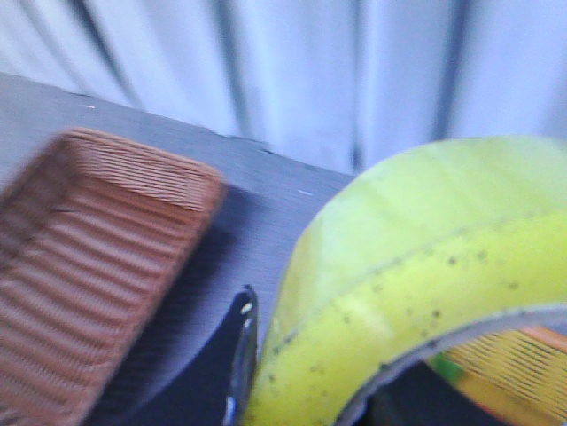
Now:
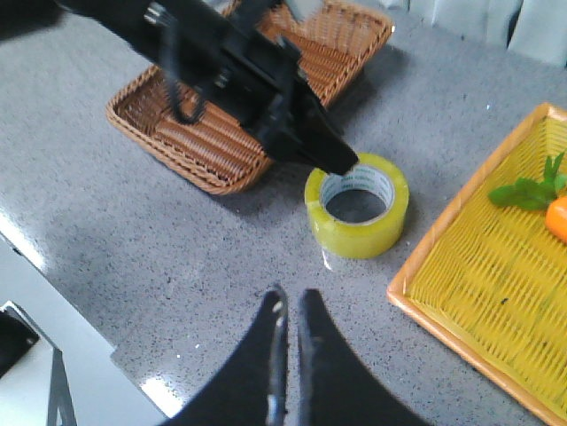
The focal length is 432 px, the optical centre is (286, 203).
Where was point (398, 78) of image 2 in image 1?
[249, 230]
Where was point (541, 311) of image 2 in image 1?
out of view
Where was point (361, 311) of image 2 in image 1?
out of view
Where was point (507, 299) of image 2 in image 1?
out of view
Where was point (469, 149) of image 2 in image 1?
hidden
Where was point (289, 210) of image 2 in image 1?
out of view
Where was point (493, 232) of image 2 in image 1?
out of view
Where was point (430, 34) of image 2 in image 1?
[278, 166]
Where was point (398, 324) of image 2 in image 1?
out of view
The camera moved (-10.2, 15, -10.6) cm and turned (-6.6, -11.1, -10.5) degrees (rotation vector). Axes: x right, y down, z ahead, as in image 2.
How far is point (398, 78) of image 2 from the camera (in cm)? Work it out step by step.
In image 1: (249, 230)
Lens distortion: small
With the camera's turn undone = (249, 230) rotated by (6.6, 11.1, 10.5) degrees = (333, 181)
Parallax in y = 181 − 78 = 103 px
Pixels from centre = 181 − 203 = -22 px
Depth = (focal length × move down − pixels from centre × move ahead) / parallax = (432 × 15 − (-22) × (-10.6)) / 103 = (6480 − 233.2) / 103 = 6246.8 / 103 = 60.6 cm
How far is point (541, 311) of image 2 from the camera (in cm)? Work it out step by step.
In image 1: out of view, so can't triangulate
Depth ≈ 41.1 cm
